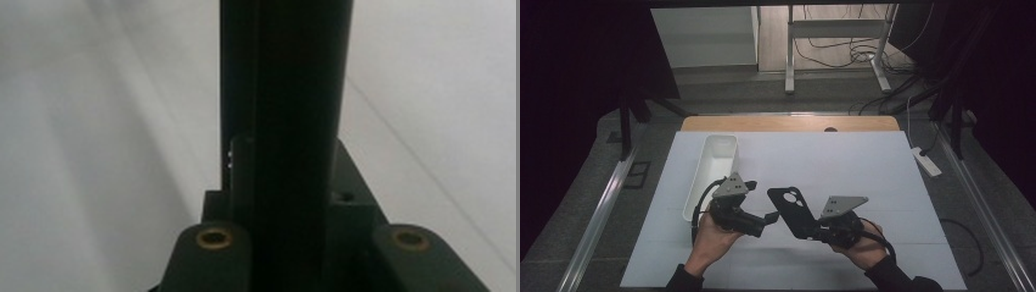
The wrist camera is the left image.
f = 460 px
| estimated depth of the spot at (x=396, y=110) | 235 millimeters |
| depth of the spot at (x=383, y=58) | 254 millimeters |
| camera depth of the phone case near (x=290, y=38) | 60 millimeters |
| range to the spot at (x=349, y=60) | 256 millimeters |
